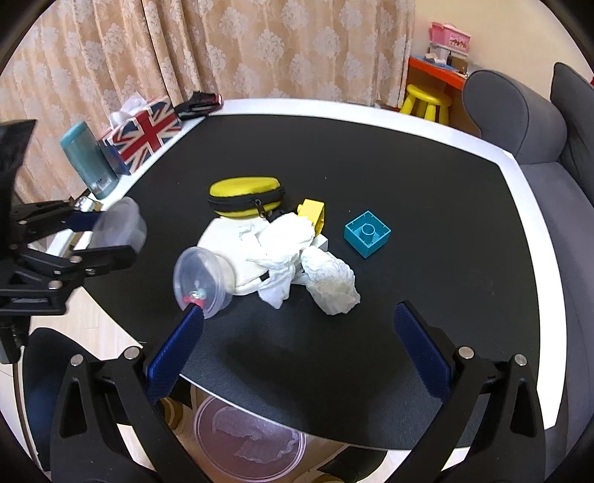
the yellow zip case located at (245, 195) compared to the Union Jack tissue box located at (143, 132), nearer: the yellow zip case
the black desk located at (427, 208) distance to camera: 242 mm
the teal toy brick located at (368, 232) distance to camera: 212 mm
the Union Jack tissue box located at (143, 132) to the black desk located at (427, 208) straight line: 503 mm
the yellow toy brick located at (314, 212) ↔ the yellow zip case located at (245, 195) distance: 64 mm
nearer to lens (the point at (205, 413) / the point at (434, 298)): the point at (434, 298)
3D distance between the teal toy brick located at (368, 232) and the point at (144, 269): 250 mm
